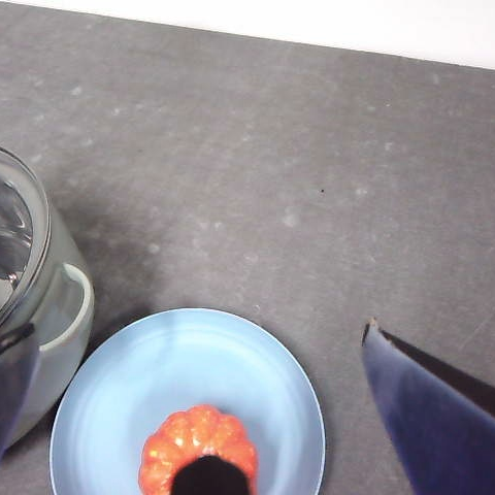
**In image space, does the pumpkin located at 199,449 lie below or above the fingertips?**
below

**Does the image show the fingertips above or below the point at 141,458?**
above

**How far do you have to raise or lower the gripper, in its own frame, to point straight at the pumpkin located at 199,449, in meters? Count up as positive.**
-0.159

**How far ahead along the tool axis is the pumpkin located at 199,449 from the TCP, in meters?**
0.118

